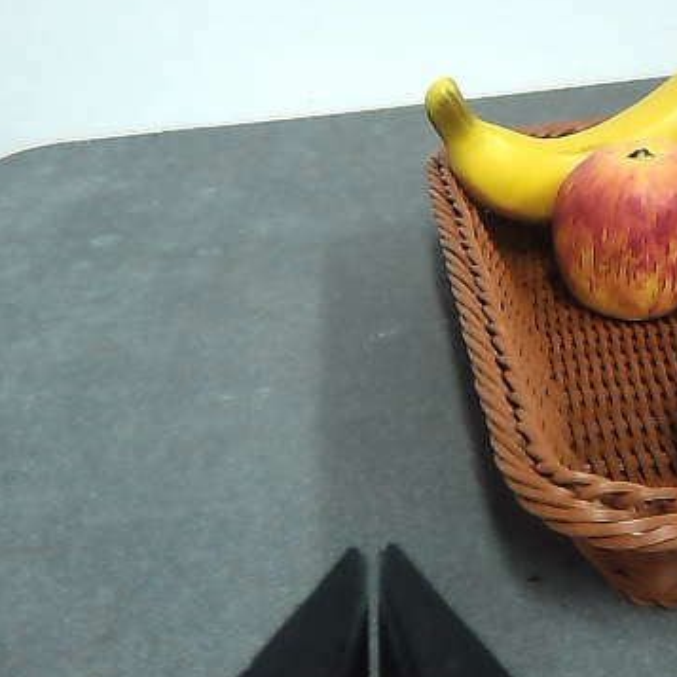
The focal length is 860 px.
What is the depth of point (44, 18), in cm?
64.9
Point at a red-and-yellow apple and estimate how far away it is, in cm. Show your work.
Position in the image: (636, 230)
Opposite edges: (637, 141), (637, 319)
Span in the image = 319 − 141 = 178 px
True span ≈ 7.3 cm
Depth = focal length × true span / span in the image = 860 × 7.3 / 178 = 35.3 cm
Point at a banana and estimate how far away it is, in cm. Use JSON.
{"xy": [509, 169], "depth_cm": 38.7}
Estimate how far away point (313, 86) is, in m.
0.691
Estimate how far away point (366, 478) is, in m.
0.319
